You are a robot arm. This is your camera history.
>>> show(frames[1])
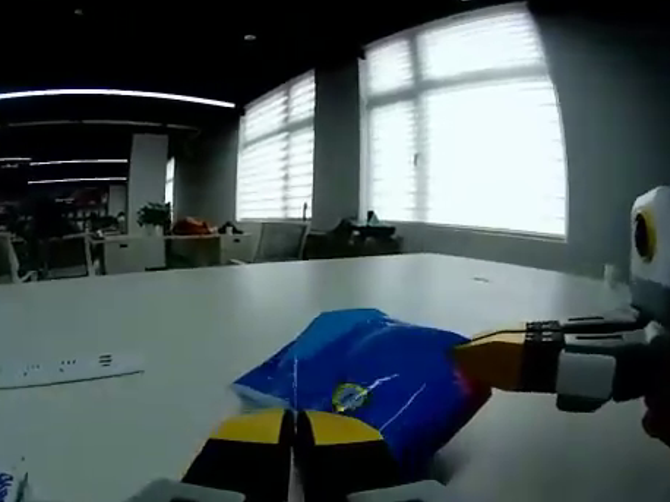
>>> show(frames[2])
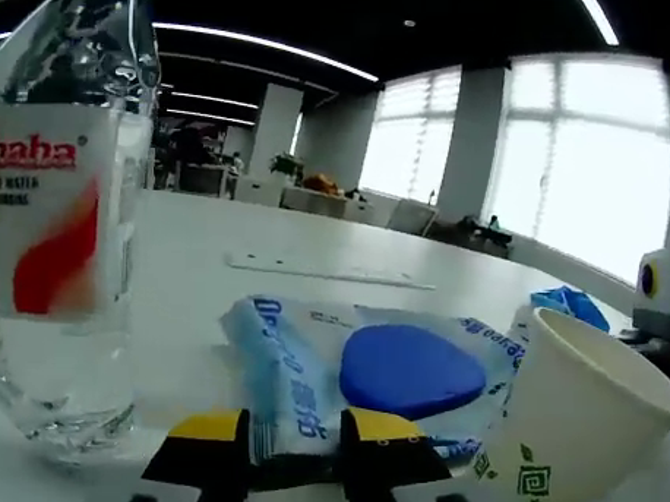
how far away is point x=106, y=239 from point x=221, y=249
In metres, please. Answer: 0.32
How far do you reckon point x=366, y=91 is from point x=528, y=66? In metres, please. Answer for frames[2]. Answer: 3.32
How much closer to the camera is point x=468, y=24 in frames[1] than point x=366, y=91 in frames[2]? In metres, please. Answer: 3.22
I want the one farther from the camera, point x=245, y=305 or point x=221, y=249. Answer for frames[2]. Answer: point x=221, y=249
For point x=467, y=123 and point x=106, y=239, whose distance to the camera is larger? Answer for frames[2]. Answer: point x=467, y=123
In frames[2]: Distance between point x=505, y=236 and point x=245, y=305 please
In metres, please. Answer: 2.39
